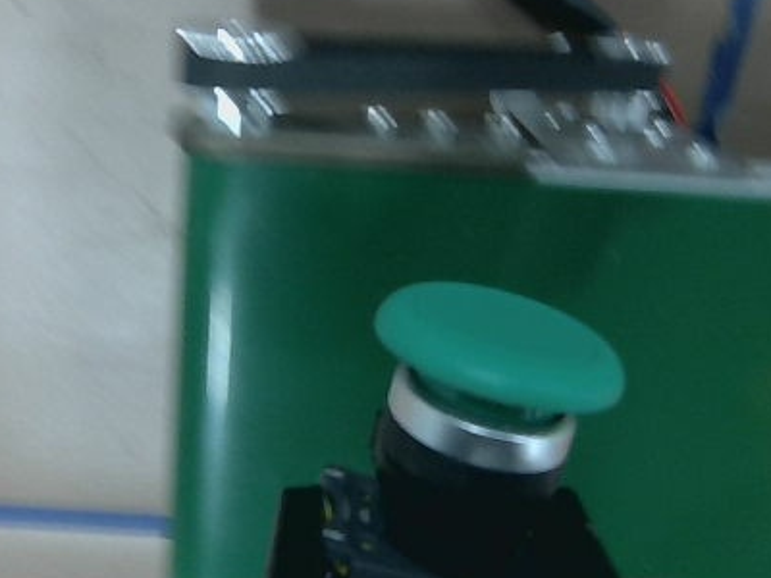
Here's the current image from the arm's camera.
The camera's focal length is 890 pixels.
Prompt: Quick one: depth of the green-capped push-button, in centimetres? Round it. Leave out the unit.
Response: 14

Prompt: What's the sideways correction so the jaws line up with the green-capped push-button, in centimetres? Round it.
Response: right: 1

